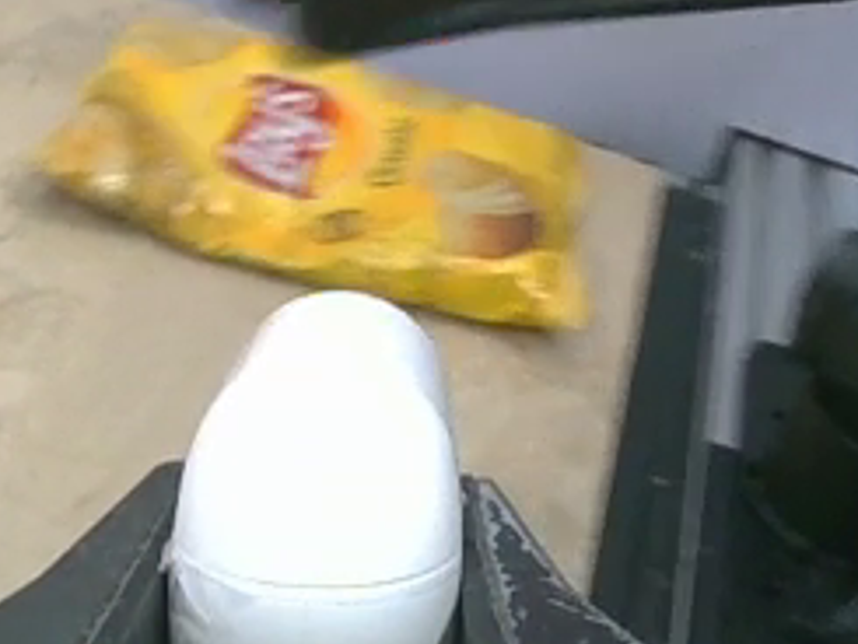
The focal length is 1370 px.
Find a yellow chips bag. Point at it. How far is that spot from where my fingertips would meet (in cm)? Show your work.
Where the fingertips would meet: pixel (324, 506), depth ~ 14.8 cm
Yellow chips bag: pixel (257, 148), depth ~ 62.3 cm
Ahead = object depth - fingertip depth = 62.3 - 14.8 = 47.5 cm
Right of the fingertips ~ -5.7 cm
Down from the fingertips ~ -8.5 cm
Total distance = sqrt(ahead**2 + right**2 + down**2) = sqrt(47.5**2 + (-5.7)**2 + (-8.5)**2) = 48.6 cm
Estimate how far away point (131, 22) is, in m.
0.720
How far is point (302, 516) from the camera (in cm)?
10.9
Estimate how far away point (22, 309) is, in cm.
53.2
